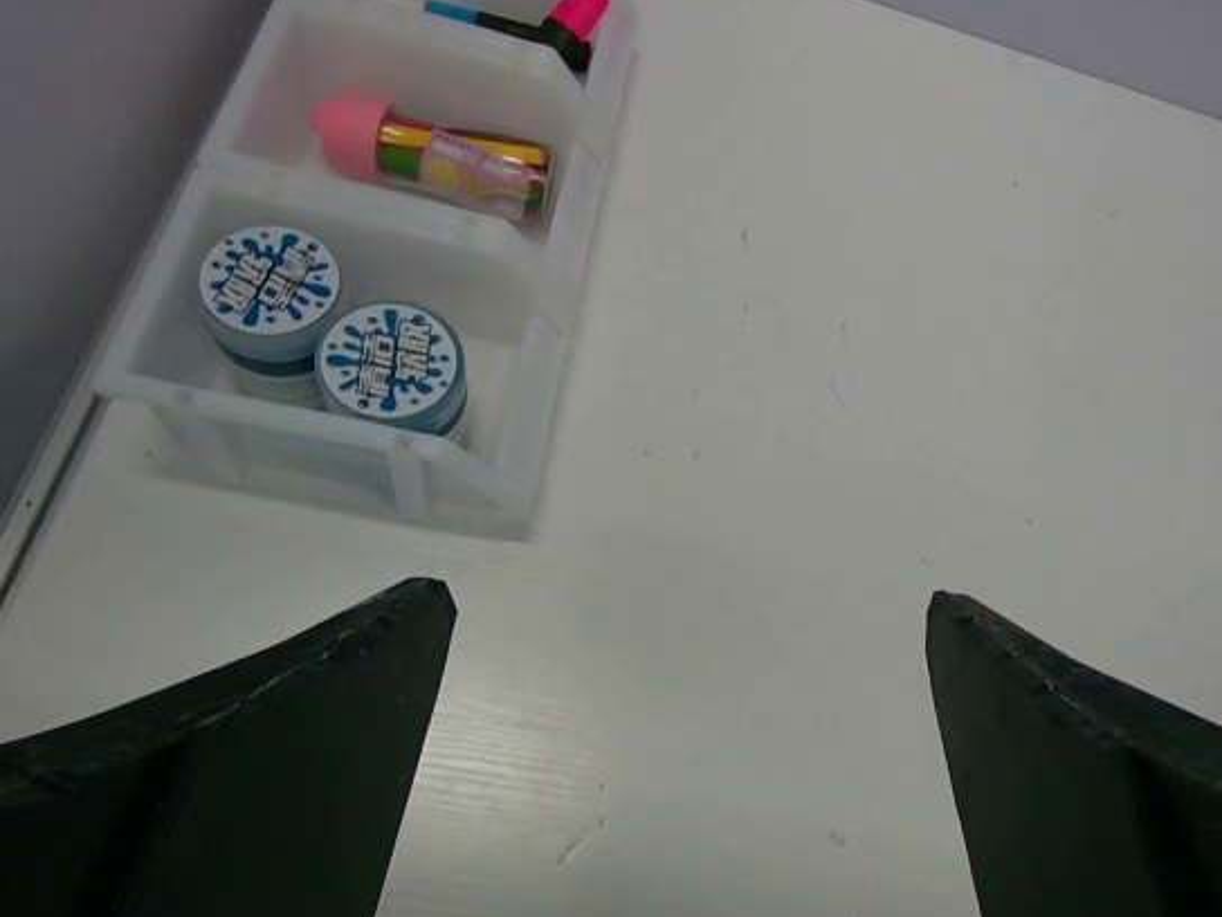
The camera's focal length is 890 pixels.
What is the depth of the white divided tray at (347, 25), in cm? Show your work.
Actual size ~ 19.0 cm
Edges: (192, 174), (587, 260)
Apparent size = sqrt((587 - 192)**2 + (260 - 174)**2) = 404 px
Distance = focal length * actual size / apparent size = 890 * 19.0 / 404 = 41.9 cm
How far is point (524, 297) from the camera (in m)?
0.45
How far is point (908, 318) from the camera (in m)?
0.57
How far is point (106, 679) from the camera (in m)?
0.38
